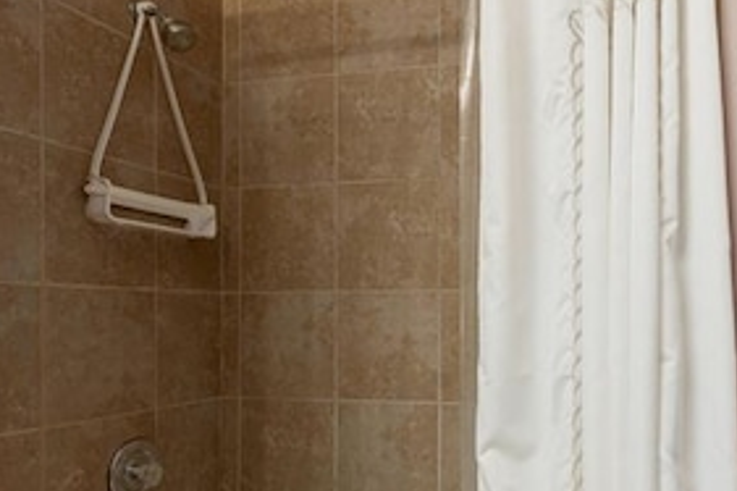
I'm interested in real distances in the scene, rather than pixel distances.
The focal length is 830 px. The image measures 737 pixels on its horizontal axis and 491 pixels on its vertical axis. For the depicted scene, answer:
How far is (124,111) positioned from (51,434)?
814mm

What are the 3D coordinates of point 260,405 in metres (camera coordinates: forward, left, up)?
(2.56, 0.30, -0.48)

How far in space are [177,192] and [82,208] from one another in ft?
1.18

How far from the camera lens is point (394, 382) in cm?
236

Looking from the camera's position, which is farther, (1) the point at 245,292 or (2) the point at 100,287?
(1) the point at 245,292

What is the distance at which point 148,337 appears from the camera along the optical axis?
7.63 feet

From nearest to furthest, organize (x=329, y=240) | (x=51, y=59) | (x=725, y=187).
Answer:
(x=725, y=187) → (x=51, y=59) → (x=329, y=240)

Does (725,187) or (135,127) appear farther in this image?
(135,127)

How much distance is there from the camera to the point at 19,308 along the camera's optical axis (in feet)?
6.49

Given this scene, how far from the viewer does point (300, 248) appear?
252 centimetres

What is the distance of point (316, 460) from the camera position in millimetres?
2463

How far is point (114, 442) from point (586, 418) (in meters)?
1.38

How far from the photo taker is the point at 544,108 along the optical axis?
4.26 ft

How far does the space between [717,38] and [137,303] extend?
1625mm

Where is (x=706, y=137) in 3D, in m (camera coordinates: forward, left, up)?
(1.16, -0.49, 0.16)

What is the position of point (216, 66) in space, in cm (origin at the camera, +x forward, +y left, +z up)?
(264, 42, 51)

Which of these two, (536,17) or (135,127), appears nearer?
(536,17)

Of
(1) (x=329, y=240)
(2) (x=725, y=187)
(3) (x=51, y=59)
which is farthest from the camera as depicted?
(1) (x=329, y=240)

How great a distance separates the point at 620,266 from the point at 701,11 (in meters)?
0.39

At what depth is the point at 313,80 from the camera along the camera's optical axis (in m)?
2.53

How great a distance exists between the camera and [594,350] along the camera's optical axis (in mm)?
1217

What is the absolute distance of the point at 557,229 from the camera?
1.27 metres

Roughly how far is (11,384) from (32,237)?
1.05ft
